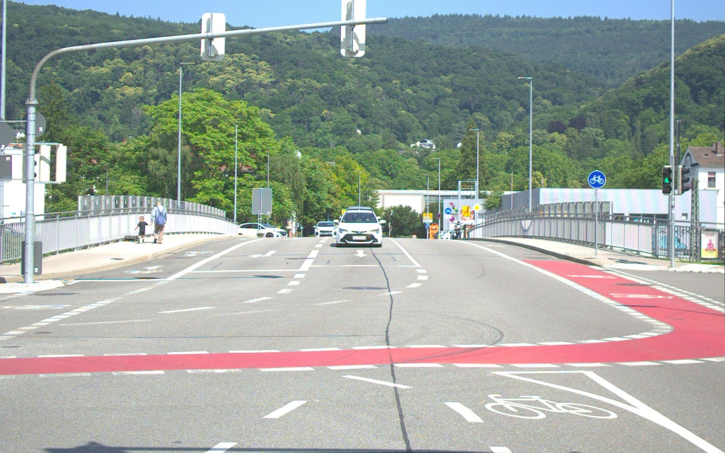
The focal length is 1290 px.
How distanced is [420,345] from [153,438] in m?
6.74

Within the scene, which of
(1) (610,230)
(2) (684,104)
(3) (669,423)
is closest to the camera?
(3) (669,423)

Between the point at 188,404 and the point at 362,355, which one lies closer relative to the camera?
the point at 188,404

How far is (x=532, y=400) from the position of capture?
433 inches

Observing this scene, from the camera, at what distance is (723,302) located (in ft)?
85.9

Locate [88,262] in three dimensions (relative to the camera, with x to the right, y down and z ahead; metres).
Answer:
(-7.64, 1.13, 36.40)

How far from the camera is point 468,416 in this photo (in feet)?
32.7

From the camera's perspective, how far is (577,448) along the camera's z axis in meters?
8.76

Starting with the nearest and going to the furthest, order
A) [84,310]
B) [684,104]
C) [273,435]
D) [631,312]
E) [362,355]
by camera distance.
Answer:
[273,435] → [362,355] → [84,310] → [631,312] → [684,104]

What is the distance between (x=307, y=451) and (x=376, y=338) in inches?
312

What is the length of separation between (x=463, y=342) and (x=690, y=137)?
1003 inches

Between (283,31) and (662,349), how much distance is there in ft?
47.9

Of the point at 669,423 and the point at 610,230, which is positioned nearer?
the point at 669,423

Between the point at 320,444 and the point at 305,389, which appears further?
the point at 305,389

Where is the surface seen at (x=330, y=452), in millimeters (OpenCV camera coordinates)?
(-193, 1478, 8337)

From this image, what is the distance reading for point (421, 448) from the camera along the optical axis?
334 inches

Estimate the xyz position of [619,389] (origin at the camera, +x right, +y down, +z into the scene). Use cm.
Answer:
(241, 155, 1203)

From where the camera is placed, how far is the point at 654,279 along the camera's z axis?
107 feet

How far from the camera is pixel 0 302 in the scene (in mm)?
23220

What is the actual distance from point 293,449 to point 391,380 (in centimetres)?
375

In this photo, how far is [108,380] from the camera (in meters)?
12.0

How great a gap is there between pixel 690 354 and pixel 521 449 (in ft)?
24.9

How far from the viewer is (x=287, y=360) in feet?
45.3
